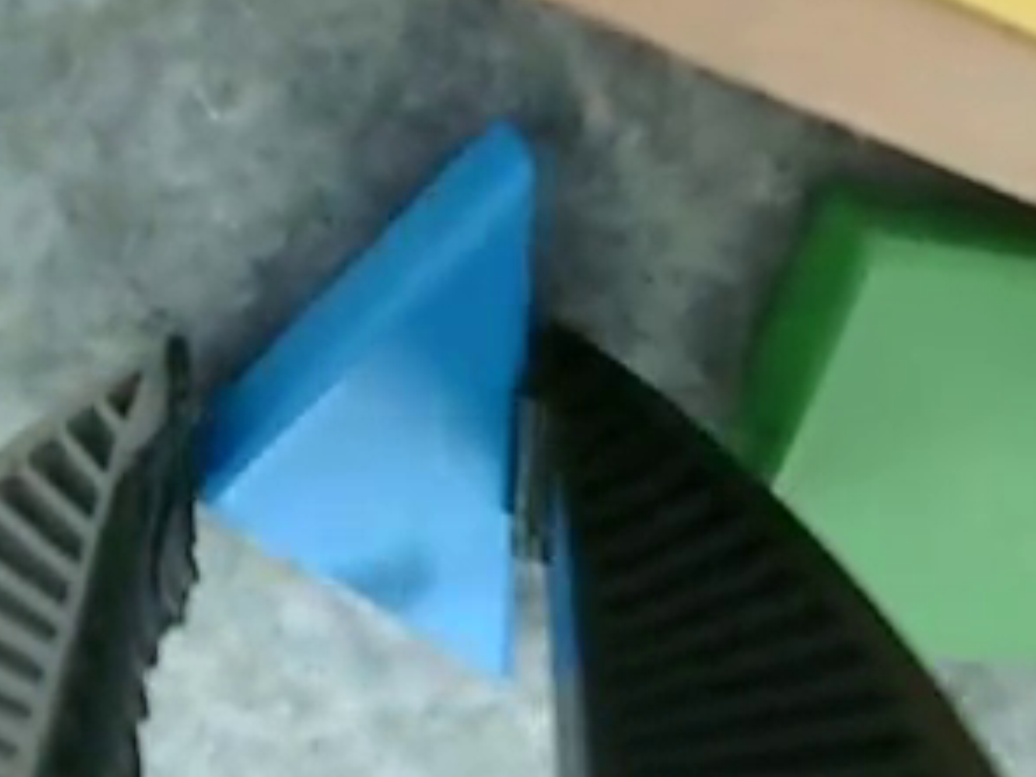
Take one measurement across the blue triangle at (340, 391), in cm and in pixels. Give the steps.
Physical size ≈ 2.2 cm
Opposite edges: (224, 386), (517, 401)
Size in pixels = √((517 - 224)² + (401 - 386)²) = 293 px
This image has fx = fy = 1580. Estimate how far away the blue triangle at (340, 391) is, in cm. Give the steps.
Distance from the camera = focal length × physical size / size in pixels = 1580 × 2.2 / 293 = 11.9 cm
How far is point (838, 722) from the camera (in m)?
0.085
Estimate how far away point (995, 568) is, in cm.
12.2
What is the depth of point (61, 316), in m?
0.115
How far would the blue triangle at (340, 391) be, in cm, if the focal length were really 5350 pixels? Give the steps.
Distance from the camera = focal length × physical size / size in pixels = 5350 × 2.2 / 293 = 40.2 cm
